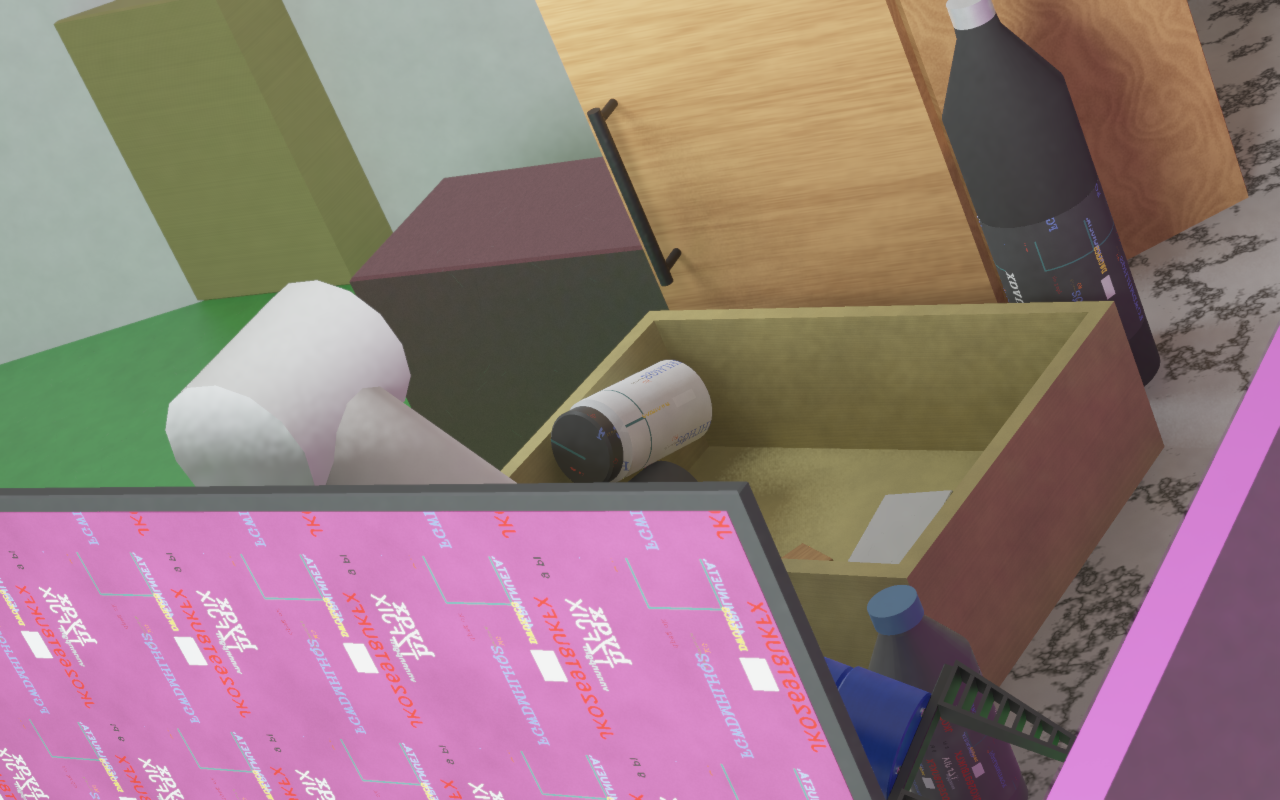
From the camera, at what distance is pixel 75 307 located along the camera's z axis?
5.288 m

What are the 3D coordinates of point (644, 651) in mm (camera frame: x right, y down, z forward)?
(2, 105, 1177)

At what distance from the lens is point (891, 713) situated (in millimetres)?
1497

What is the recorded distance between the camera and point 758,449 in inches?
84.39

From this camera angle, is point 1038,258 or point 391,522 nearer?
point 391,522

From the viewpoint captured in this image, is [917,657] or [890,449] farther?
[890,449]

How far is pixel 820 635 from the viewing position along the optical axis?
1.774 meters

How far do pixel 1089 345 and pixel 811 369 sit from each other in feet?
0.869

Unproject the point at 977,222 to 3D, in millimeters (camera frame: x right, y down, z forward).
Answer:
(256, -135, 2146)

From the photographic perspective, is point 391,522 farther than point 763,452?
No

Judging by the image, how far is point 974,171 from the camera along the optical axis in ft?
6.376

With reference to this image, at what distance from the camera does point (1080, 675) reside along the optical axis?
1.756m

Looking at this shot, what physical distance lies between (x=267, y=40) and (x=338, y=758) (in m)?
3.670

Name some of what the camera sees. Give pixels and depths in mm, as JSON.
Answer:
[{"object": "bottle", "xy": [1035, 177], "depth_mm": 1928}]

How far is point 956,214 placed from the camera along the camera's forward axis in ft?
6.983

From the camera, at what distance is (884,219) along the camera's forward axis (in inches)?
84.93

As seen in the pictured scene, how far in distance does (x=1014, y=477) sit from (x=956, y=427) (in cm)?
23.0

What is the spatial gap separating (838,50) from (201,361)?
10.096 ft
